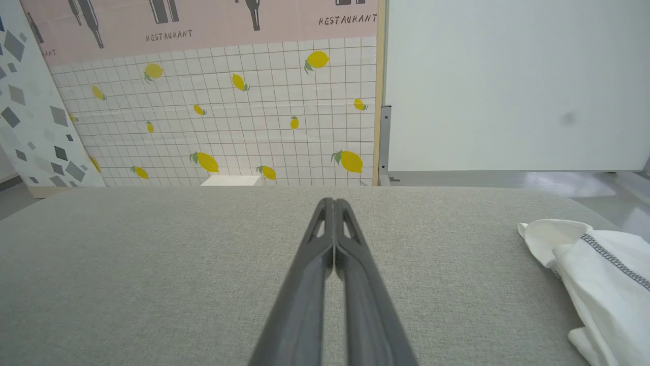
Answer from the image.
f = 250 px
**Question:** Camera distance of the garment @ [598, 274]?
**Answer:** 19.8 cm

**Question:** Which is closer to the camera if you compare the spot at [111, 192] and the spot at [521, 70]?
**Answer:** the spot at [111, 192]

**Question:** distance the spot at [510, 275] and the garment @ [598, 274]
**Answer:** 7.1 cm

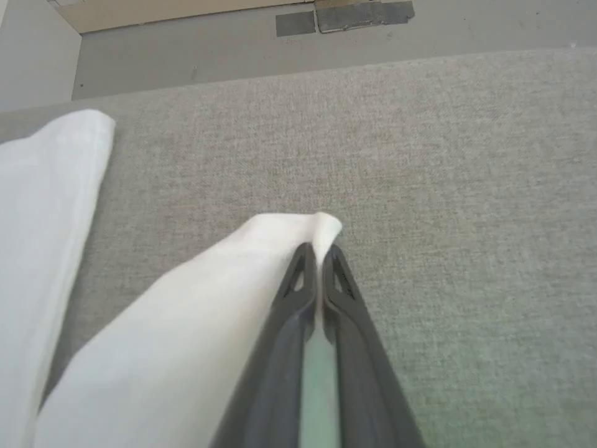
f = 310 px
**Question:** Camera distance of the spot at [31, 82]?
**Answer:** 50.0 cm

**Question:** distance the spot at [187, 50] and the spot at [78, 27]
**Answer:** 23.1 cm

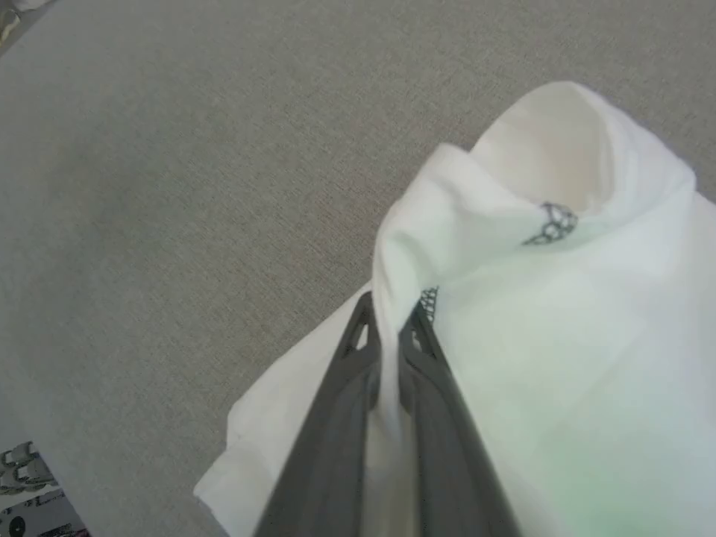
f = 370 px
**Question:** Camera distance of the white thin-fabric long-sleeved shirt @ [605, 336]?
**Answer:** 12.5 cm

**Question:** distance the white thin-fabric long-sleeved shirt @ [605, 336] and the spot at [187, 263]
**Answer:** 18.6 cm

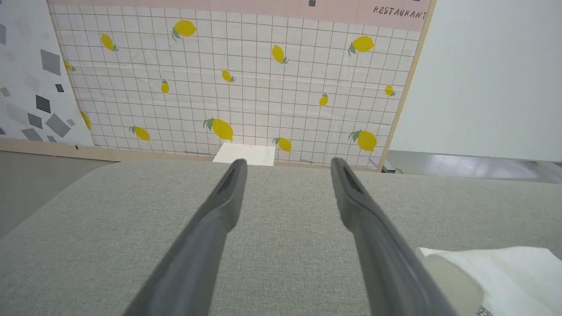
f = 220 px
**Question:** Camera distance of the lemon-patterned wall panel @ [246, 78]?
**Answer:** 78.5 cm

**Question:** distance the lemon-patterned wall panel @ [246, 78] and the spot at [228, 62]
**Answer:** 8.0 cm

